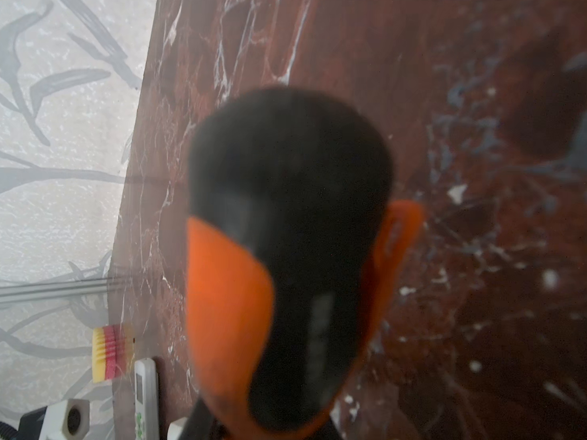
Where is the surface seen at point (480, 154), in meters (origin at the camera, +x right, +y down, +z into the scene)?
(0.046, -0.015, 0.074)

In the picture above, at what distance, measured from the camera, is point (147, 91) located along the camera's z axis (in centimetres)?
34.8

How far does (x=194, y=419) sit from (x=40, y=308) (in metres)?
0.876

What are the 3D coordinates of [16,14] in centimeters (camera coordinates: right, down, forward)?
(-34.8, -24.4, 28.9)

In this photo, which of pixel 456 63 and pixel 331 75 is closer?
pixel 456 63

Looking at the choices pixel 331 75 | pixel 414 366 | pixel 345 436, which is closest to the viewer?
pixel 345 436

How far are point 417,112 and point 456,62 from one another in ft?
0.045

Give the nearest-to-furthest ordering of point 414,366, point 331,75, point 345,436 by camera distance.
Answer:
point 345,436 → point 414,366 → point 331,75

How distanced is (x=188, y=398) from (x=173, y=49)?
0.313m

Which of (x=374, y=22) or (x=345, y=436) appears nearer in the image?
(x=345, y=436)

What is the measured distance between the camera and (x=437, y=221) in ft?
0.266

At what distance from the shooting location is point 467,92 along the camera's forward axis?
76mm

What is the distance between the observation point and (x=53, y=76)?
1.145ft

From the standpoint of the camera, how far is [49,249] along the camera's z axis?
56.9cm

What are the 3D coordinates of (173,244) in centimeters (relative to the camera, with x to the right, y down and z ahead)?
(-12.0, 2.3, 25.4)

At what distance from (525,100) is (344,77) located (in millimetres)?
55

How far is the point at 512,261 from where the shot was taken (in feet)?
0.229

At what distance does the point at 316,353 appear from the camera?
6.5 centimetres

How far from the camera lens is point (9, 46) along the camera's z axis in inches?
12.00

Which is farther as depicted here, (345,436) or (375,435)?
(375,435)

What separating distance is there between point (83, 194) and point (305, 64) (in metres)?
0.593

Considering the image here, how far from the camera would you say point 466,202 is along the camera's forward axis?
0.076 m
